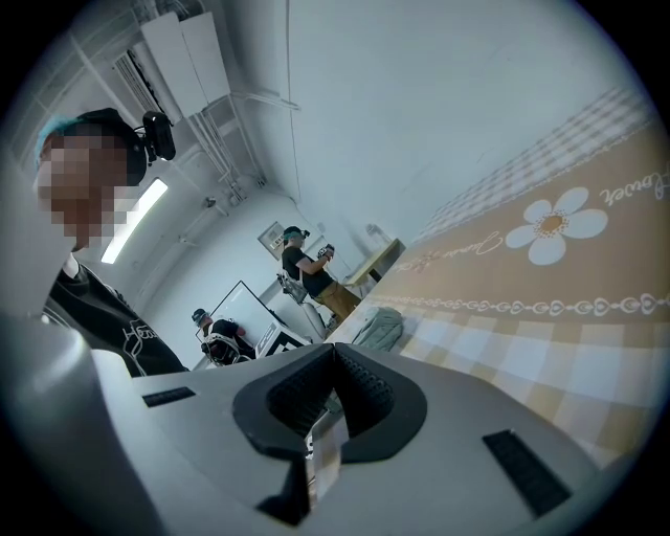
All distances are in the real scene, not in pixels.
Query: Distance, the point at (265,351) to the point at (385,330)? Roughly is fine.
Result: As the crow flies, the point at (265,351) to the point at (385,330) is 21 centimetres.
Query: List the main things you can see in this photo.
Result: Gripper, people, checked cloth, whiteboard, ceiling light, framed picture
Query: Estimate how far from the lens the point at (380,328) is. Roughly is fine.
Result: The depth of the point at (380,328) is 28 centimetres.
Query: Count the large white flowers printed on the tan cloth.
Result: One
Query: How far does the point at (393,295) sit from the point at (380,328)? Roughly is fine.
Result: From the point at (380,328) to the point at (393,295) it is 21 centimetres.
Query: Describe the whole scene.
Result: A grey gripper with black jaws fills the bottom of a tilted fisheye view of a white-walled room. A tan and white checked cloth with a flower design covers a surface on the right, with a crumpled grey-green cloth near its edge. One person wearing headgear stands close by on the left, while two others are busy in the background.
